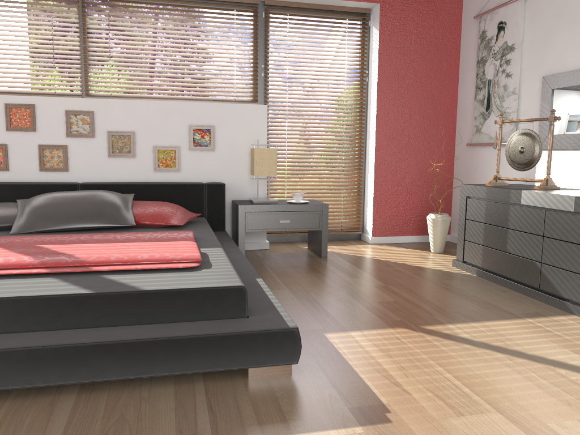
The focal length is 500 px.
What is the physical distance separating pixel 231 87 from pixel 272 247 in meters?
1.42

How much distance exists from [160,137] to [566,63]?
9.71 ft

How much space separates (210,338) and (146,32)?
3.23 metres

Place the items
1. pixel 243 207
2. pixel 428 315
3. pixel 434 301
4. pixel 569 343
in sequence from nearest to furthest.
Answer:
pixel 569 343 < pixel 428 315 < pixel 434 301 < pixel 243 207

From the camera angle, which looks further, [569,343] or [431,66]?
[431,66]

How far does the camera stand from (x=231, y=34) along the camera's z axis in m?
4.31

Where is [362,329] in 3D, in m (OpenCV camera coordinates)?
(0.33, 0.52, 2.33)

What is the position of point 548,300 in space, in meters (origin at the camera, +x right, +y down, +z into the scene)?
(1.42, 0.46, 2.76)

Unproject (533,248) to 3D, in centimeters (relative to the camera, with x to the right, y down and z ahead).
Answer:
(141, 18, 290)

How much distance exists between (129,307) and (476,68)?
146 inches

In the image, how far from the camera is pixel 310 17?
438 cm

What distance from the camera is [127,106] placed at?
3863 mm

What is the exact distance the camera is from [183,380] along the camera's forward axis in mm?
1783

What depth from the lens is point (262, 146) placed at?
4148 millimetres

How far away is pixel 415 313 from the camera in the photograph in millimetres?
2578

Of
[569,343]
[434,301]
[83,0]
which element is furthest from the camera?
[83,0]

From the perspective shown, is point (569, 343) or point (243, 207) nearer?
point (569, 343)

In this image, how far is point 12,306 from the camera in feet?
5.59

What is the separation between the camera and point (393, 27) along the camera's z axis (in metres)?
4.39

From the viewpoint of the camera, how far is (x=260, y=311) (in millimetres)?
1972

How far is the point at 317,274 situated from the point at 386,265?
1.98 ft

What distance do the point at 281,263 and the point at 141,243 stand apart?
144 centimetres

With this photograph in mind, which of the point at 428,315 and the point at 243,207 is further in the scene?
the point at 243,207
